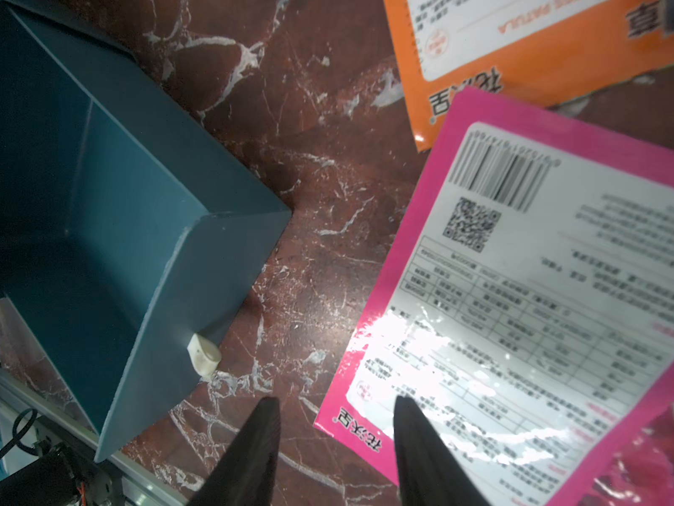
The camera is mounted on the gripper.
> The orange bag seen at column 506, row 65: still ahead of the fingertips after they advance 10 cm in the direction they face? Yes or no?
no
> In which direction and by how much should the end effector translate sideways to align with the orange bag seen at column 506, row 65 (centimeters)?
6.5 cm right
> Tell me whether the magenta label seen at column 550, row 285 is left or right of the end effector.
right
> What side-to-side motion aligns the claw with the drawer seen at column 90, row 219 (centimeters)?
22.6 cm left
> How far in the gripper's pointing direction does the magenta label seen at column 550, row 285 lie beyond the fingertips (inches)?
about 1.1 in
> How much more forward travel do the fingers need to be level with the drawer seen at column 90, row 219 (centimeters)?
about 17.9 cm
